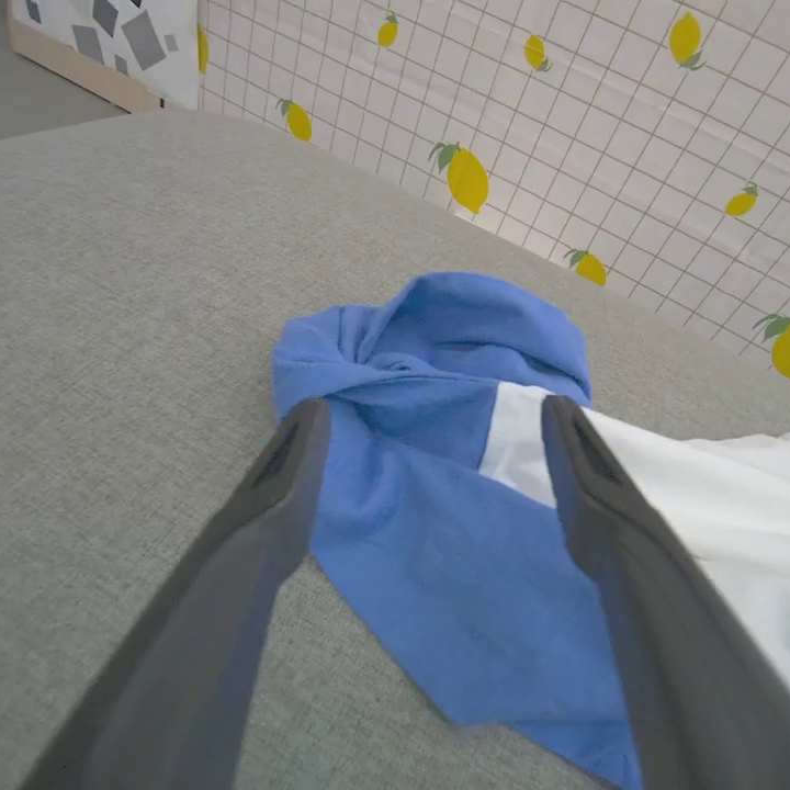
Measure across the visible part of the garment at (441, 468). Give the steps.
Actual size ≈ 16.4 cm
Opposite edges: (418, 279), (474, 724)
Apparent size = sqrt((474 - 418)^2 + (724 - 279)^2) = 449 px
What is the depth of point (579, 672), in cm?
15.8
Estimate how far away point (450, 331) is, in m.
0.24
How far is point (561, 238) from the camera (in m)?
0.89
